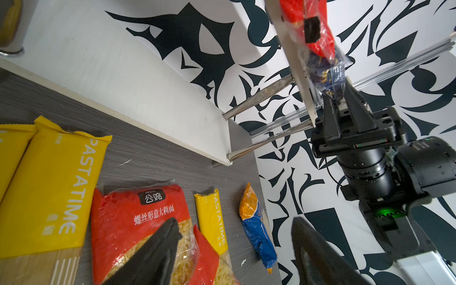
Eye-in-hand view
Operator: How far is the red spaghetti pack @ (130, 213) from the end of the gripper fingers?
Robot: 226 millimetres
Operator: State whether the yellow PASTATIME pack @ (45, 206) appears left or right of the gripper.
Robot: left
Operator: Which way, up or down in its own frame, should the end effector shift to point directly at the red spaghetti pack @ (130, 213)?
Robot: down
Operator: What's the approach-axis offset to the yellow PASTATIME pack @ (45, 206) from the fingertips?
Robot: 72 millimetres
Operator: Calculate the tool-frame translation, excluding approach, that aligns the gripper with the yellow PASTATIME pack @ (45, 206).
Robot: left by 222 millimetres; down by 66 millimetres
